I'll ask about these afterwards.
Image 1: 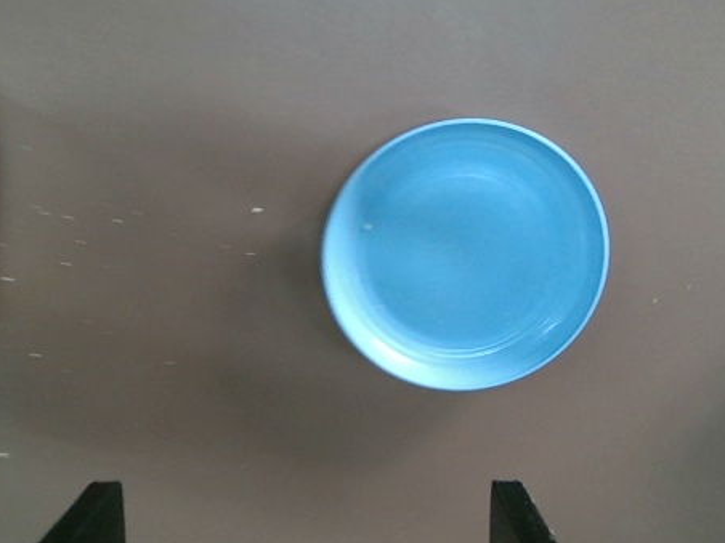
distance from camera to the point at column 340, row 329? The camera is 47.7cm from the point at column 340, row 329.
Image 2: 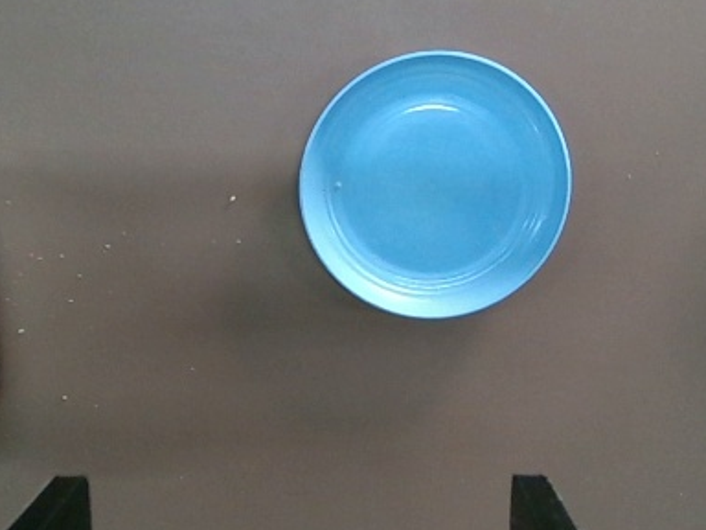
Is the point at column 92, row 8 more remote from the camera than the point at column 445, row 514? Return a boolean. false
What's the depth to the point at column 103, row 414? Approximately 58.2cm.
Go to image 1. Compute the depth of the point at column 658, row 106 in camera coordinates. Roughly 42.6cm.
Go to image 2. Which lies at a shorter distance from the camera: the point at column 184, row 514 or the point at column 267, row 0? Closer: the point at column 267, row 0
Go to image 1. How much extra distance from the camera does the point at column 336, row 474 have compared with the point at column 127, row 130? Roughly 9.0cm farther from the camera.
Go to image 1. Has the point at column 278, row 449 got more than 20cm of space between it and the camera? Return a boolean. true
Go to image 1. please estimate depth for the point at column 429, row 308 About 46.2cm from the camera.
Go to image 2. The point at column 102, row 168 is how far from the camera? Its depth is about 52.5cm.
